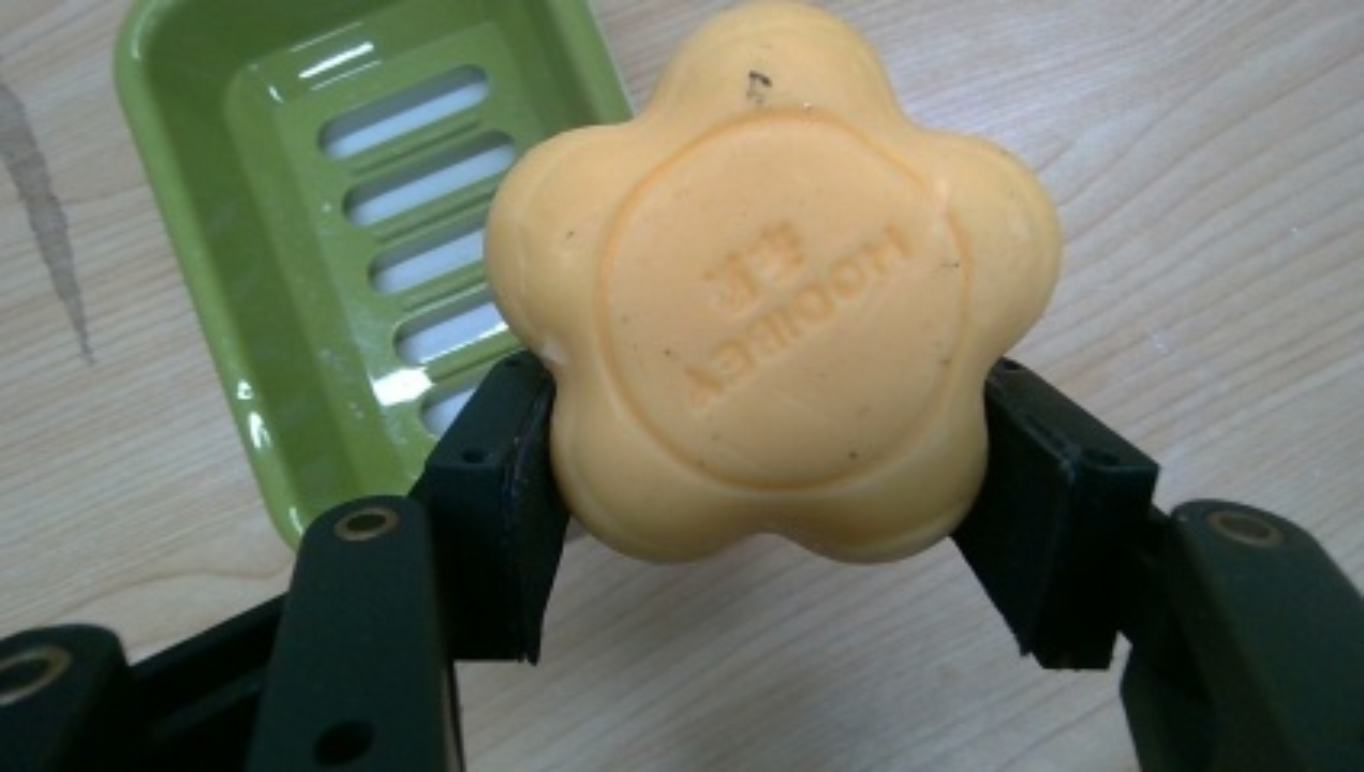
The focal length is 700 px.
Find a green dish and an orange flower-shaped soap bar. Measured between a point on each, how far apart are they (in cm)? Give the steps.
Green dish: pixel (332, 120), depth: about 16.7 cm
Orange flower-shaped soap bar: pixel (773, 258), depth: about 5.9 cm
Gap in the image plane: about 10.6 cm
Depth gap = 16.7 - 5.9 = 10.8 cm
Distance = sqrt(gap in the image plane^2 + depth gap^2) = sqrt(10.6^2 + 10.8^2) = 15.1 cm
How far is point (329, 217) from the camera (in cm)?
16.5
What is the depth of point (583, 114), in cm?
14.1
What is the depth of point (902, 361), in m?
0.062
